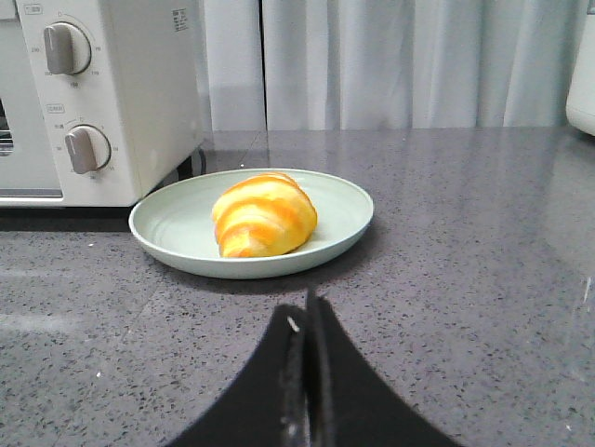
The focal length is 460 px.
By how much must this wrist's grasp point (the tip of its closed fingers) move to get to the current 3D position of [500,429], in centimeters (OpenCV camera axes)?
(8.7, 6.2, 8.4)

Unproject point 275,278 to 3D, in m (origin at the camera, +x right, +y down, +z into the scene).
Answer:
(-0.013, 0.047, 0.323)

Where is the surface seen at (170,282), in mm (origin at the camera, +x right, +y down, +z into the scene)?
(-87, 49, 323)

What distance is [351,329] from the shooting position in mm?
268

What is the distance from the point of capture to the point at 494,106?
0.730m

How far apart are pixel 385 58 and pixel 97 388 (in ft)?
2.025

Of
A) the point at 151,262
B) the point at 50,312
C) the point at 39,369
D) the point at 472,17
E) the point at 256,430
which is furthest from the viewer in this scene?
the point at 472,17

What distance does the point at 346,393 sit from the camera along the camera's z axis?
0.243ft

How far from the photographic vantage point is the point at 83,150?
353mm

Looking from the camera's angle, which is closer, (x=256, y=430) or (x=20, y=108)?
(x=256, y=430)

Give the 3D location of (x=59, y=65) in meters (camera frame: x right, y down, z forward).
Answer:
(-0.166, -0.104, 0.326)

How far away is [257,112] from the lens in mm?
750

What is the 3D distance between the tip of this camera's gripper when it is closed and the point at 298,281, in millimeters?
203

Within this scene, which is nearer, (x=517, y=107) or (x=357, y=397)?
(x=357, y=397)

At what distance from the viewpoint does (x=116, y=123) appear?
1.168ft

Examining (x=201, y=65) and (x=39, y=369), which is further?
(x=201, y=65)

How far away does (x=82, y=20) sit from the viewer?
1.069 ft

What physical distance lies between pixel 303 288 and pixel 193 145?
0.278 m

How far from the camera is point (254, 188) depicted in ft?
1.144

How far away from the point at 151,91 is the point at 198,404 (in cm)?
28.4

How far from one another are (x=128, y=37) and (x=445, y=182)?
34.2cm

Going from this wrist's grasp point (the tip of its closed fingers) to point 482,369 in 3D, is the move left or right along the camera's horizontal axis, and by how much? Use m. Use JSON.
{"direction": "right", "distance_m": 0.093}

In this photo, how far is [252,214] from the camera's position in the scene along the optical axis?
0.329 meters

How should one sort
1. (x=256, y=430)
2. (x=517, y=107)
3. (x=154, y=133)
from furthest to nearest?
1. (x=517, y=107)
2. (x=154, y=133)
3. (x=256, y=430)

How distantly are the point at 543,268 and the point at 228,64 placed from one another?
0.556 meters

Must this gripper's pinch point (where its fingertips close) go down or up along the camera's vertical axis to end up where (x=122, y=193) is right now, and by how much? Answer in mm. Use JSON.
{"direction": "up", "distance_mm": 48}
